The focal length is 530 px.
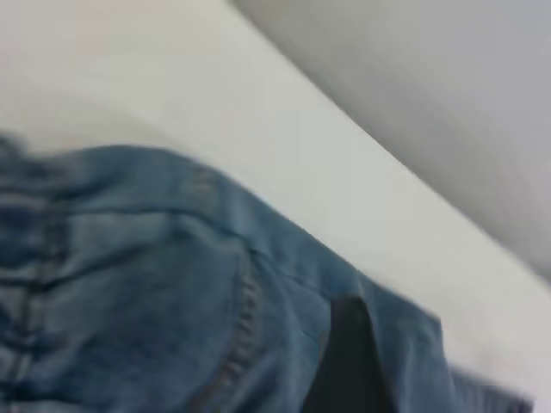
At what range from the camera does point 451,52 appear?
302mm

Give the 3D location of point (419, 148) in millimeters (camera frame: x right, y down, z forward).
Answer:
(94, -44, 362)

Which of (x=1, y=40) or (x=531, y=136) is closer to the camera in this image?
(x=1, y=40)

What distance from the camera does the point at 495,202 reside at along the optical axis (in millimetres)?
398

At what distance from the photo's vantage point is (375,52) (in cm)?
30.2

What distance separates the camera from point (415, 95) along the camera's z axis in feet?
1.07

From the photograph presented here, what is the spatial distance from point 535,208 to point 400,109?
14.6 cm

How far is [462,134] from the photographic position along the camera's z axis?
1.145ft

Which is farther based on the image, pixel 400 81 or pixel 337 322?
pixel 400 81

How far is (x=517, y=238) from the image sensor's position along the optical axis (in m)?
0.43

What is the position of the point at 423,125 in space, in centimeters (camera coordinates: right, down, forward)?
(9.2, -5.7, 34.4)

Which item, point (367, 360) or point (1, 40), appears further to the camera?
point (1, 40)

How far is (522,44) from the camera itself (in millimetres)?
297

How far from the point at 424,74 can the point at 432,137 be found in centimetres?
5.3

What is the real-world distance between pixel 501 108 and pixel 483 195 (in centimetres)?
8.1

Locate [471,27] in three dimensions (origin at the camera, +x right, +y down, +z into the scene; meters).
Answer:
(0.104, -0.101, 0.290)

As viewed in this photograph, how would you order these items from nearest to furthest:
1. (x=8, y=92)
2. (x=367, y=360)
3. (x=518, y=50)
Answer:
(x=367, y=360) → (x=8, y=92) → (x=518, y=50)

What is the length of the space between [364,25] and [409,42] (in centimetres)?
2.8

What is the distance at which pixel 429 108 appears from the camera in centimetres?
33.4

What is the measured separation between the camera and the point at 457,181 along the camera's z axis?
1.258 ft

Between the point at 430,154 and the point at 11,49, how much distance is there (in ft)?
0.89

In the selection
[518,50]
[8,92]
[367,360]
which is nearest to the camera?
[367,360]

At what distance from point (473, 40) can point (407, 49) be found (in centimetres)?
3.6
